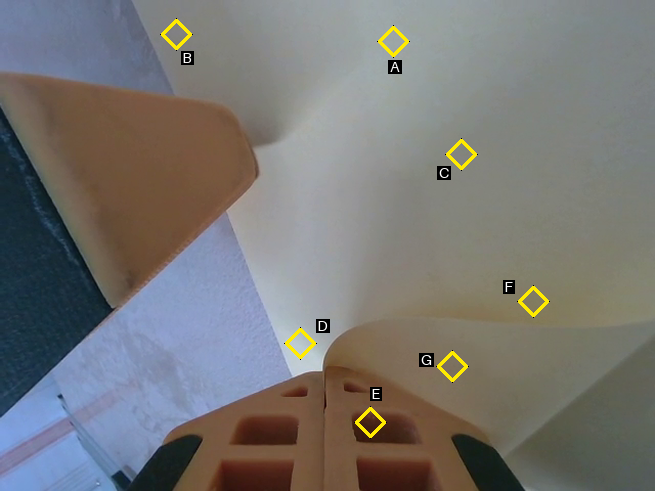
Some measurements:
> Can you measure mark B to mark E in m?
0.099 meters or so.
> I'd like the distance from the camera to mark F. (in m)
That's 0.064 meters.
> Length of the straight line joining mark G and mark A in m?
It's about 0.060 meters.
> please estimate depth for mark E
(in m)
Approximately 0.072 meters.
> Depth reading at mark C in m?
Looks like 0.063 meters.
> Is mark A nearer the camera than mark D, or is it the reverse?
Mark A is closest.
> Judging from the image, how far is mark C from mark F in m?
Just about 0.026 meters.
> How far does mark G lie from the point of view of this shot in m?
About 0.079 meters from the camera.
